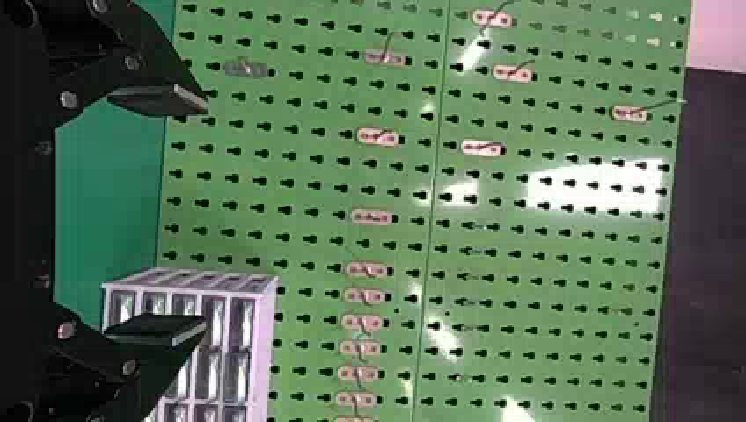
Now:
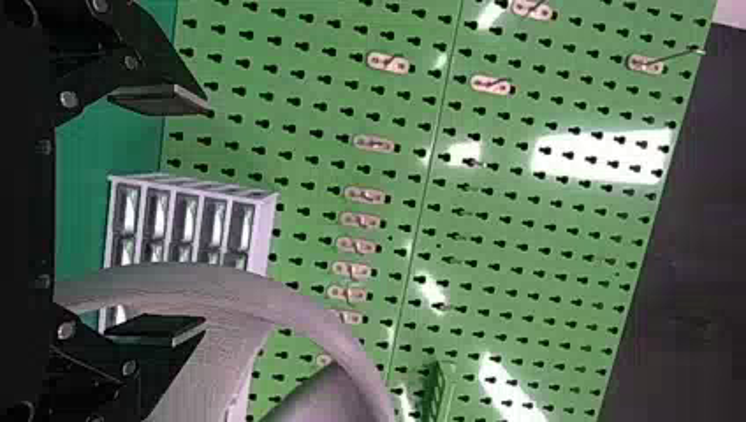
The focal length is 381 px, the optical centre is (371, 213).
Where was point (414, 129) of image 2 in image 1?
[410, 199]
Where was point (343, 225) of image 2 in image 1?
[348, 303]
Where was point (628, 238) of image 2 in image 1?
[642, 286]
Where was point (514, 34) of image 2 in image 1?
[498, 97]
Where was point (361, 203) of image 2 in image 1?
[363, 277]
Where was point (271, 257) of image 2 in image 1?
[276, 343]
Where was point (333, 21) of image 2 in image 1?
[320, 103]
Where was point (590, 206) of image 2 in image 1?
[597, 257]
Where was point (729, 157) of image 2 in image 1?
[727, 191]
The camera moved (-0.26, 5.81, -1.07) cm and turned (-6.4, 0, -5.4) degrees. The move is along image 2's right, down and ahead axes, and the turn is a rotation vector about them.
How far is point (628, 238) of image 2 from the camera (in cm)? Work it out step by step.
Match in image 1: (642, 286)
Lens distortion: small
Corrected for the turn = (642, 286) rotated by (6.4, 0, 5.4) degrees = (631, 267)
Parallax in y = 267 - 238 = 29 px
Pixels from centre = 267 - 213 = 54 px
Depth = (focal length * move down - pixels from centre * move ahead) / parallax = (381 * 5.81 - 54 * (-1.07)) / 29 = (2213.61 - (-57.78)) / 29 = 2271.39 / 29 = 78.3 cm
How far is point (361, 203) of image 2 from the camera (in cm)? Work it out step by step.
Match in image 1: (363, 277)
Lens distortion: small
Corrected for the turn = (363, 277) rotated by (6.4, 0, 5.4) degrees = (359, 233)
Parallax in y = 233 - 203 = 30 px
Pixels from centre = 233 - 213 = 20 px
Depth = (focal length * move down - pixels from centre * move ahead) / parallax = (381 * 5.81 - 20 * (-1.07)) / 30 = (2213.61 - (-21.4)) / 30 = 2235.01 / 30 = 74.5 cm
